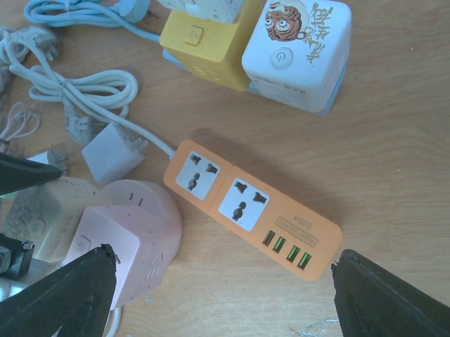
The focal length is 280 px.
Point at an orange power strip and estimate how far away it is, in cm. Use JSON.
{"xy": [302, 240], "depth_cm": 20.8}
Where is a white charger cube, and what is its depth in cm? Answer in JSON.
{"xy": [296, 55], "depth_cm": 16.9}
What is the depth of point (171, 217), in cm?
25.9
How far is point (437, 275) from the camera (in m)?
0.20
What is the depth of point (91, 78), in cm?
31.9
